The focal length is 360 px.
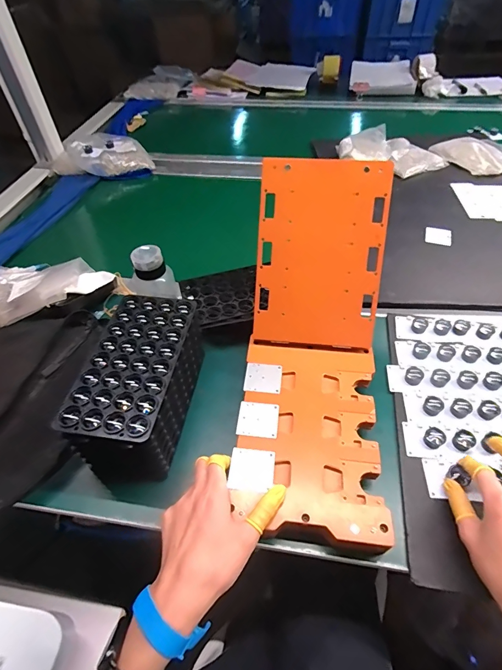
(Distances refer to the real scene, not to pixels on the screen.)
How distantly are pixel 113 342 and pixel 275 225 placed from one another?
24.8 cm

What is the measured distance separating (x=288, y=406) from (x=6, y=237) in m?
0.681

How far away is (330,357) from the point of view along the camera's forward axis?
1.590 ft

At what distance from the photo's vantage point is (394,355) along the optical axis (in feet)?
1.709

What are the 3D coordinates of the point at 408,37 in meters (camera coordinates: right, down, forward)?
(0.875, -1.654, 1.995)

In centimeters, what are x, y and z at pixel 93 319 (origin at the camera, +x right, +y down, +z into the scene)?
(-23.6, -2.3, 53.6)

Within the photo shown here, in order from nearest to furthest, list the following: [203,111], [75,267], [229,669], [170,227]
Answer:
[229,669]
[75,267]
[170,227]
[203,111]

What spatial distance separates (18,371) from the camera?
477mm

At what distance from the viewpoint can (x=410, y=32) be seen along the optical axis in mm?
1986

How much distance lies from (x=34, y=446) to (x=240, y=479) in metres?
0.270

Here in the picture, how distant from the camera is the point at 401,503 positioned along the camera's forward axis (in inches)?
15.51

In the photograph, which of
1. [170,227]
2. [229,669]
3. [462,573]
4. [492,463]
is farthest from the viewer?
[170,227]

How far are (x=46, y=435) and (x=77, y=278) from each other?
0.858 ft

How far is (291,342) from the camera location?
0.494 m

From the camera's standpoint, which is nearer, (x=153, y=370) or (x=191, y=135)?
(x=153, y=370)

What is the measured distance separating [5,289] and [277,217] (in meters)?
0.478

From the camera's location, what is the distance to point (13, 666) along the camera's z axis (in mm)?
396

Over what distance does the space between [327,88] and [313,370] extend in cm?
129.2

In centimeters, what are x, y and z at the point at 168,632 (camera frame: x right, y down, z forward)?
(-6.7, 24.1, 29.1)

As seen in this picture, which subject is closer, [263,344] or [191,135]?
[263,344]

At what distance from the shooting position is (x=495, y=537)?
313 millimetres

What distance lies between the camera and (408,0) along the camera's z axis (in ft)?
6.152

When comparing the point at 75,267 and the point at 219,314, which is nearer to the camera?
the point at 219,314
